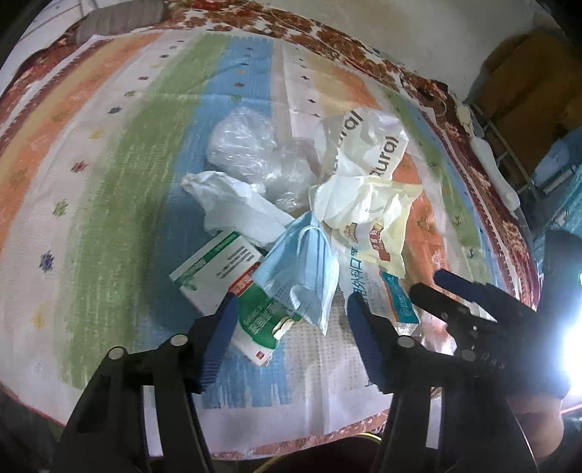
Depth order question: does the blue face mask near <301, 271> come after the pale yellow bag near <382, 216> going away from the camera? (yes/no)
No.

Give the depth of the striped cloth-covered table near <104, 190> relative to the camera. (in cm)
18.1 cm.

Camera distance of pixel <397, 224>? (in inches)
8.2 in.

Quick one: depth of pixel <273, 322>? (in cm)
16.6 cm.

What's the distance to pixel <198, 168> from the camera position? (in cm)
23.6 cm.

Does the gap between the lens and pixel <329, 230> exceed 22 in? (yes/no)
No.

